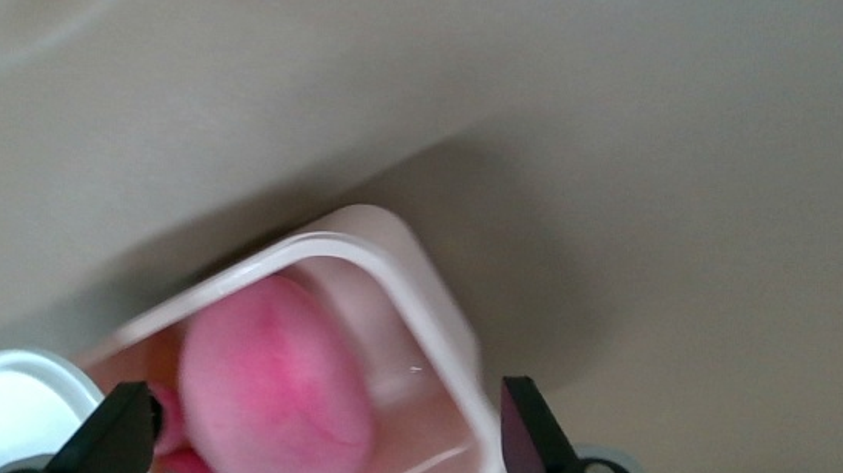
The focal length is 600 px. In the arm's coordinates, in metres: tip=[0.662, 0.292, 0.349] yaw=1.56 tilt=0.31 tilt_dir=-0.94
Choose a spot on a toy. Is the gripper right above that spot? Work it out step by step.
Toy: at (268, 416)
Going straight down, the gripper lands at: (454, 123)
Gap right in the picture ≈ -0.115 m
Gap up in the picture ≈ -0.193 m
Picture right, in the arm's axes = (cos(yaw), sin(yaw)) = (cos(1.56), sin(1.56)) = (0.011, 1.000)
Picture up, in the arm's axes = (-sin(yaw), cos(yaw)) = (-1.000, 0.011)
Move = gap right × picture right + gap up × picture up = -0.115 × (0.011, 1.000) + (-0.193) × (-1.000, 0.011) = (0.192, -0.117) m
Goal = tip + move = (0.662, 0.292) + (0.192, -0.117) = (0.854, 0.175) m
Length of the move = √(0.192² + (-0.117)²) = 0.225 m
Lined up (within 0.02 m)? 0.225 ≥ 0.02, so no
